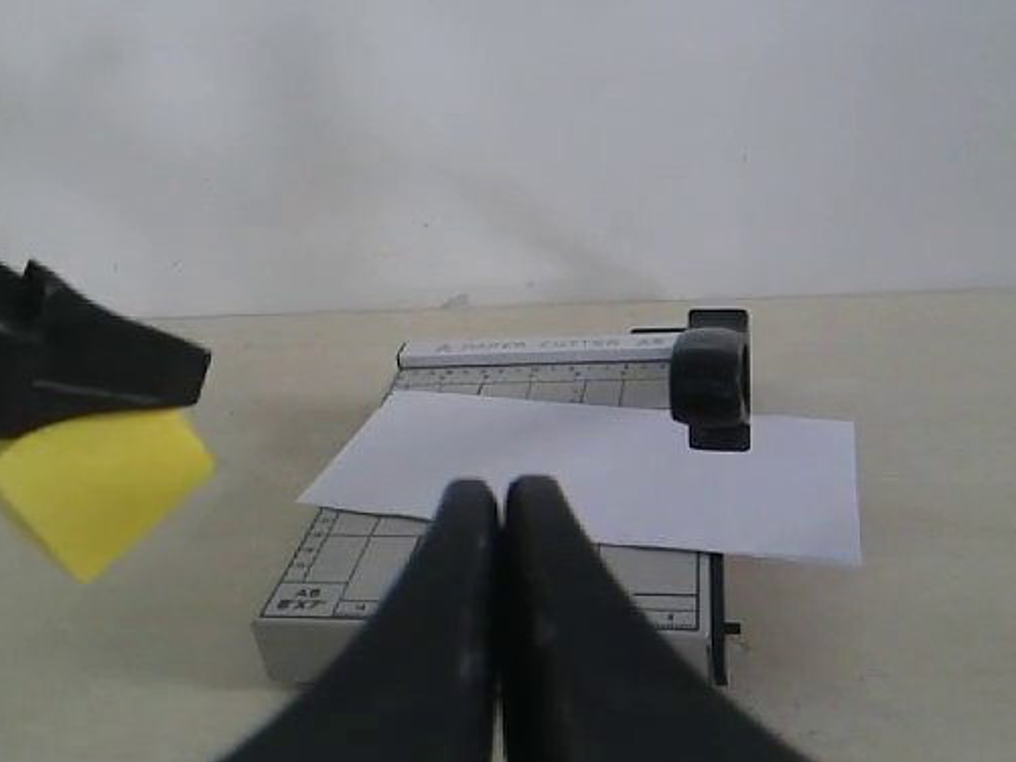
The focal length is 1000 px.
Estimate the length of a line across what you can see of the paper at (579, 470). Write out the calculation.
Physical span: about 24.3 cm
Edge pixels: (343, 451), (856, 493)
Span in the image = sqrt((856 - 343)^2 + (493 - 451)^2) = 515 px
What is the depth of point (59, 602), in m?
0.486
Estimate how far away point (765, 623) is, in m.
0.409
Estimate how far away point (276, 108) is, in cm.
69.9
